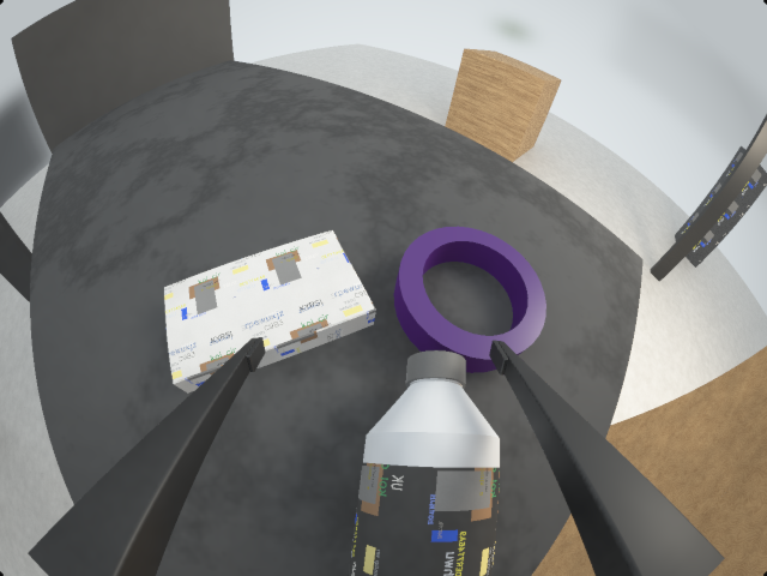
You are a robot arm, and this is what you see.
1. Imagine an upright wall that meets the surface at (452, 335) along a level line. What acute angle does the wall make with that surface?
90 degrees
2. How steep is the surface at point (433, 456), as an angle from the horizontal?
14 degrees
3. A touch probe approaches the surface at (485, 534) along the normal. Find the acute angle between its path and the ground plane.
54 degrees
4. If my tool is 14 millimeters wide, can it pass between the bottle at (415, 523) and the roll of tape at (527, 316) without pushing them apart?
no
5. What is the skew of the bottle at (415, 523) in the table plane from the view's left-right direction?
84 degrees
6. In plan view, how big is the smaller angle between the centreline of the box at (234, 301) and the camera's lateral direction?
27 degrees
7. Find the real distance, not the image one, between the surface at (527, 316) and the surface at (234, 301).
186 millimeters
